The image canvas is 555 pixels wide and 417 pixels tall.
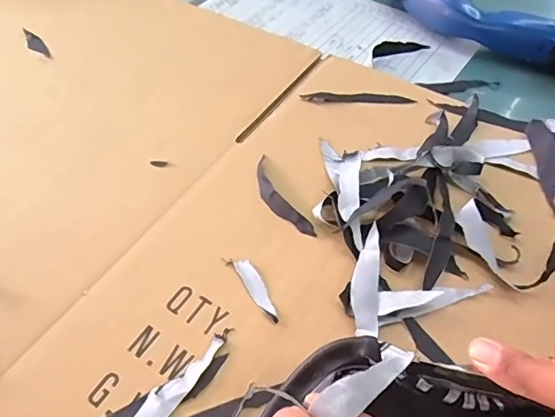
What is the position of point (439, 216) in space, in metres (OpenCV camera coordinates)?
(0.115, 0.005, 0.340)

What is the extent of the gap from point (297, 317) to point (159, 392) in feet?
0.307

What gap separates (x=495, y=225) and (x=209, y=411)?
233 millimetres

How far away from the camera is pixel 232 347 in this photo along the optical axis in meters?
0.294

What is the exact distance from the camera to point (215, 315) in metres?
0.307

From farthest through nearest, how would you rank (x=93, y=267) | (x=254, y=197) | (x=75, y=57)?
(x=75, y=57)
(x=254, y=197)
(x=93, y=267)

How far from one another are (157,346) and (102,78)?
0.275 meters

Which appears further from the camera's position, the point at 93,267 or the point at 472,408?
the point at 93,267

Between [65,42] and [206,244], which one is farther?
[65,42]

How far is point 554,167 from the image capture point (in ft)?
1.223

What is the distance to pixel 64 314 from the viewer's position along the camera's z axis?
0.307 m

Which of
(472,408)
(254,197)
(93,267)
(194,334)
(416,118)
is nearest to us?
(472,408)

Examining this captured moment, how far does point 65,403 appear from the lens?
27.2 cm

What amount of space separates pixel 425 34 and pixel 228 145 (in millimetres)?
274

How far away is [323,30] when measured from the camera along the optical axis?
1.750 ft

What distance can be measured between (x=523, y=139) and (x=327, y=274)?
0.215m

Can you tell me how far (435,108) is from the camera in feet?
1.394

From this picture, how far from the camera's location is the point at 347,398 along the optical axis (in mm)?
203

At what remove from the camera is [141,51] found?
18.75 inches

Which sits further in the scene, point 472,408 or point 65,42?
point 65,42

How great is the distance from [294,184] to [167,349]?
15.3cm

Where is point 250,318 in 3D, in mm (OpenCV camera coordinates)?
(-17, 70, 305)

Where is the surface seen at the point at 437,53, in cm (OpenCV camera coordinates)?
(17.0, -16.5, 51.0)
